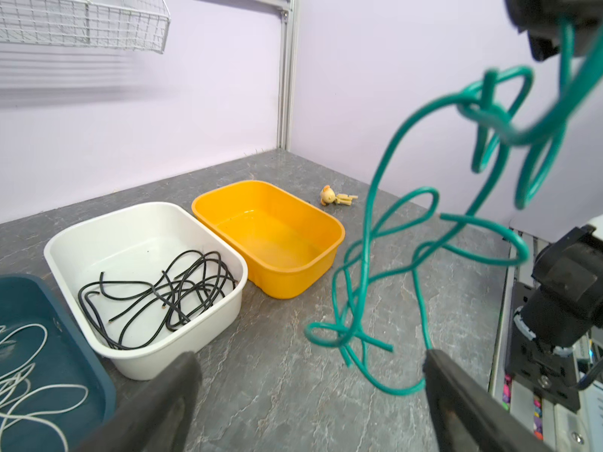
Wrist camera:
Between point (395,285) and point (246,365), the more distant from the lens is point (395,285).
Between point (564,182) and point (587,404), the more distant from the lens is point (564,182).
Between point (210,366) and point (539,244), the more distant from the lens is point (539,244).
